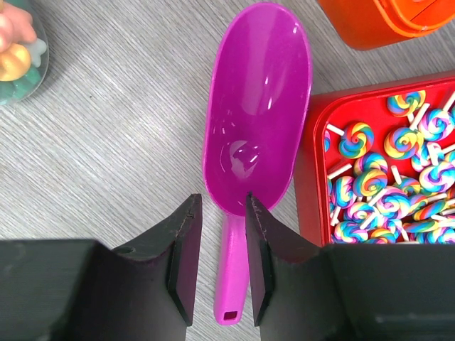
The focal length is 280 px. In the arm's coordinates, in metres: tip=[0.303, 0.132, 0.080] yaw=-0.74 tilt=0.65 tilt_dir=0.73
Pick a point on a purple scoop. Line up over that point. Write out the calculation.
Purple scoop: at (239, 170)
Spot straight below the gripper: (220, 184)
Offset right in the picture ≈ 0.013 m
Offset up in the picture ≈ 0.008 m
Picture right, in the arm's axes = (cos(yaw), sin(yaw)) = (cos(-0.74), sin(-0.74)) = (0.738, -0.674)
Picture up, in the arm's axes = (-sin(yaw), cos(yaw)) = (0.674, 0.738)
Move = offset right * picture right + offset up * picture up = 0.013 * (0.738, -0.674) + 0.008 * (0.674, 0.738) = (0.015, -0.003) m
Goal = tip + move = (0.303, 0.132) + (0.015, -0.003) = (0.318, 0.129) m
Distance to move = sqrt(0.015^2 + (-0.003)^2) = 0.015 m
Lined up before the move (within 0.02 m)? 0.015 < 0.02, so yes
